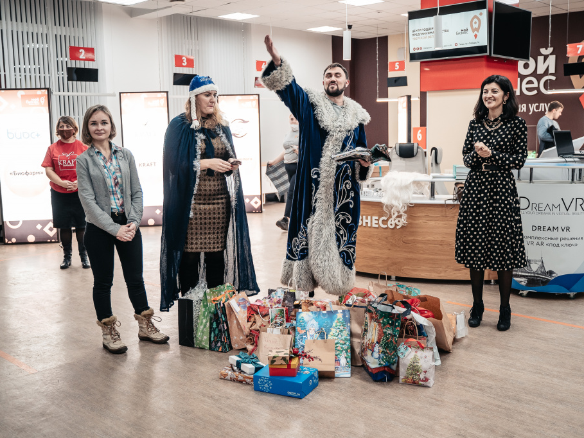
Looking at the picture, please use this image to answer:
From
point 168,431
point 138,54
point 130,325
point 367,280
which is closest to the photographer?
point 168,431

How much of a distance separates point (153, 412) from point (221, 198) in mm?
1435

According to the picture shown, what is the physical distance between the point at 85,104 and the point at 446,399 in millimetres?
8697

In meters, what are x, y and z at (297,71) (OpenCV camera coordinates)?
(0.14, -3.49, 13.55)

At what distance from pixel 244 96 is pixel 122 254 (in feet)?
22.3

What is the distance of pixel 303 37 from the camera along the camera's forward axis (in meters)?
13.7

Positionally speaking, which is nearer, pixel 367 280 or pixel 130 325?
pixel 130 325

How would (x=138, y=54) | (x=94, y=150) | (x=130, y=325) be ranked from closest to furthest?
(x=94, y=150)
(x=130, y=325)
(x=138, y=54)

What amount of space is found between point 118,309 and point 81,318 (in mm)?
302

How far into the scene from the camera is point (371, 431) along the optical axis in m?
2.53

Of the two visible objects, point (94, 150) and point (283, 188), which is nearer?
point (94, 150)

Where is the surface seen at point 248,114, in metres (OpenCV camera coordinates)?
(-0.76, -1.81, 9.93)

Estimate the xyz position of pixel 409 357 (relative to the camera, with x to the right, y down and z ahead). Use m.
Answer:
(0.62, 0.73, 3.01)

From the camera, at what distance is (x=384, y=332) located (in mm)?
3078

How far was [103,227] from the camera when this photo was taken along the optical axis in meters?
3.34

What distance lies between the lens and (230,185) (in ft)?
12.1

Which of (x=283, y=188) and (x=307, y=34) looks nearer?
(x=283, y=188)

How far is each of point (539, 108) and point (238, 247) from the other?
10.2 m

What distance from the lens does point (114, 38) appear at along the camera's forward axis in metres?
10.2

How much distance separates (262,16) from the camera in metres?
11.4

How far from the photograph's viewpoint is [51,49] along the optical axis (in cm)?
939

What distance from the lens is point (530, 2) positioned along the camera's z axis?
10406 millimetres

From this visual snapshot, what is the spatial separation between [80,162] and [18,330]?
1.52 m
